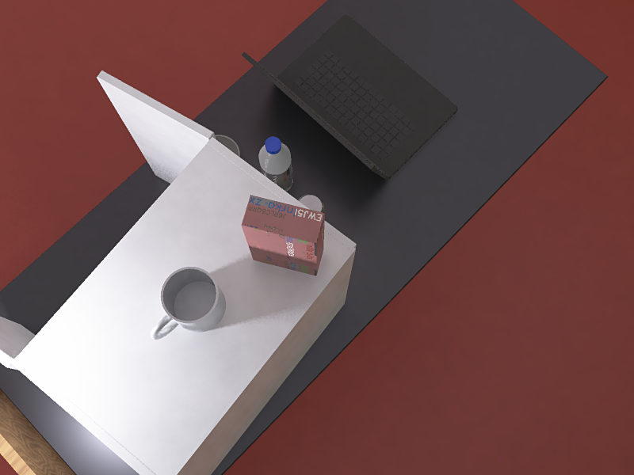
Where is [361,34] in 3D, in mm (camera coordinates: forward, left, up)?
(1590, -99, 449)

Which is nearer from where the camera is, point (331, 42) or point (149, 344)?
point (149, 344)

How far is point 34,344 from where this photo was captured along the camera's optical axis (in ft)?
3.25

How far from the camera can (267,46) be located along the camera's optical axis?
2643 millimetres

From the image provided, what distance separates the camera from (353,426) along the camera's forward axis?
227.4cm

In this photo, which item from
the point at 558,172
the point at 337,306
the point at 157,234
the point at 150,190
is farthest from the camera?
the point at 558,172

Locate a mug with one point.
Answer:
(190, 302)

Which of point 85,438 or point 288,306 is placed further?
point 85,438

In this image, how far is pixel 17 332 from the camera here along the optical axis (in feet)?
4.18

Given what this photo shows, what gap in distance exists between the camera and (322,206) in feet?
4.44

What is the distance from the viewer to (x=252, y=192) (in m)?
1.05

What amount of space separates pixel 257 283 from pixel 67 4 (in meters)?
2.10

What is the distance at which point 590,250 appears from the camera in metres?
2.43

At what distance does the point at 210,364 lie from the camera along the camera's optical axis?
984mm

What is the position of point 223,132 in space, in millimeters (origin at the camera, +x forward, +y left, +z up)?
(1538, 199, 224)

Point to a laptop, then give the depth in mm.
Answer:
(364, 96), 1548 mm

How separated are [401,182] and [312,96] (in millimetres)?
268

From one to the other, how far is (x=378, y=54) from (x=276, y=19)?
1205 mm

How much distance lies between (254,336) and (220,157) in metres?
0.27
